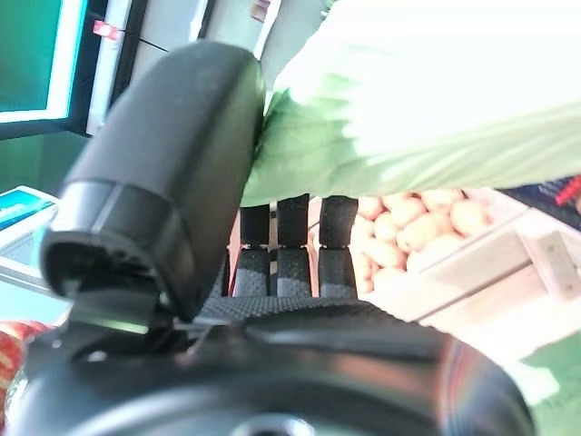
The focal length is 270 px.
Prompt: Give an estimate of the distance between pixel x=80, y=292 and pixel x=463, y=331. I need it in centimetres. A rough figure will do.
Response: About 49cm

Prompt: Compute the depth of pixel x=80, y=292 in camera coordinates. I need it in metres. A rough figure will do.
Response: About 0.05m

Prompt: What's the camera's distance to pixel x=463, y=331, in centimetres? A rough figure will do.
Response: About 39cm

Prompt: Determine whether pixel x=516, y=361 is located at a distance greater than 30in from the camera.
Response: No

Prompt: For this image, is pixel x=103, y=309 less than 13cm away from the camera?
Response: Yes

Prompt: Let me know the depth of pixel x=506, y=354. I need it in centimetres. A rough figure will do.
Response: About 34cm

